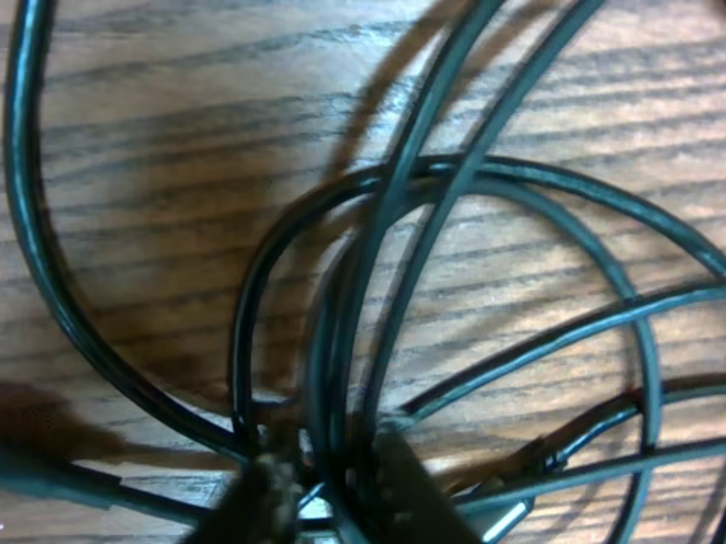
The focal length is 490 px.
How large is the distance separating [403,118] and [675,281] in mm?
78

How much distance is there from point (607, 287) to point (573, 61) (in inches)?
2.04

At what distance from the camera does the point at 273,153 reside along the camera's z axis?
0.318 ft

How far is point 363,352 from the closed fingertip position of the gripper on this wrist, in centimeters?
2.2

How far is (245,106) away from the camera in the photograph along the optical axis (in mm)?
94

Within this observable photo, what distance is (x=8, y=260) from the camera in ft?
0.301

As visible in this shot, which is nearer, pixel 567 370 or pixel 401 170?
pixel 401 170

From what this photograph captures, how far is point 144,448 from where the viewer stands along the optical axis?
10.5cm

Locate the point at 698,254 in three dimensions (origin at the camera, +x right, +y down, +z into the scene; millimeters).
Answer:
(79, -4, 119)

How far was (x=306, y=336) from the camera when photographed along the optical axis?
0.104 meters

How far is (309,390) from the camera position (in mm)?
103

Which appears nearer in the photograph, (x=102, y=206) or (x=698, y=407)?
(x=102, y=206)

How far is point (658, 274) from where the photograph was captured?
4.72 inches

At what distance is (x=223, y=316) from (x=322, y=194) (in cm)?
3.3

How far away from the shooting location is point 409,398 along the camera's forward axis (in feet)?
0.375

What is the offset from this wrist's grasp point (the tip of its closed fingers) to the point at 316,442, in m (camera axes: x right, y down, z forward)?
(-0.005, 0.002, 0.008)

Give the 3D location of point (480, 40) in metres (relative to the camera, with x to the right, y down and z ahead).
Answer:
(0.024, -0.047, 0.100)

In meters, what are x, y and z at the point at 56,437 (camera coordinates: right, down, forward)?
(-0.065, 0.035, 0.101)

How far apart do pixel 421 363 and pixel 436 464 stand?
27 millimetres

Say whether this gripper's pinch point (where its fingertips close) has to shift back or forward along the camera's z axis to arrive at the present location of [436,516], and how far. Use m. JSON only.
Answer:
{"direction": "back", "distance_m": 0.032}

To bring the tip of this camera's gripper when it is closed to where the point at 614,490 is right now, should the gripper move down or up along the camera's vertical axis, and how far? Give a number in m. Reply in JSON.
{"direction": "down", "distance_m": 0.024}

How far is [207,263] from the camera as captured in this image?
99 mm

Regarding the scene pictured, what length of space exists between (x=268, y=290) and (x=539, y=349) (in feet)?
0.211

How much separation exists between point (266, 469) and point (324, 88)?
2.76 inches
